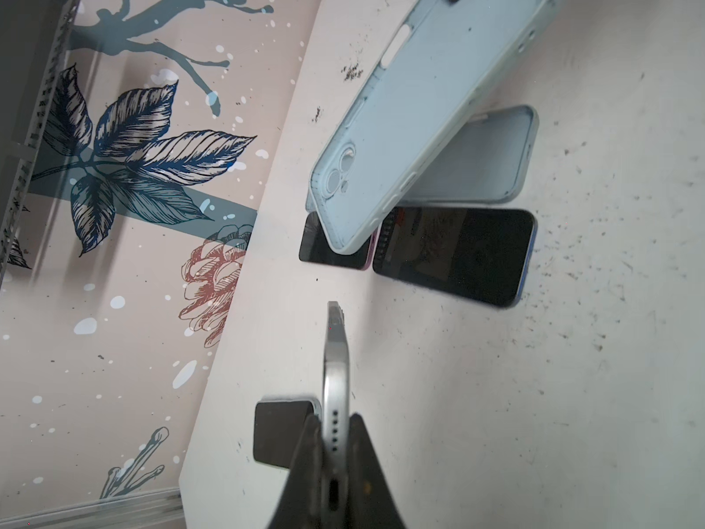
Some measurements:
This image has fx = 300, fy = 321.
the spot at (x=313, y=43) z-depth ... 61.2 centimetres
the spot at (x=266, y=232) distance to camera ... 58.1 centimetres
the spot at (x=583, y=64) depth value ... 22.7 centimetres
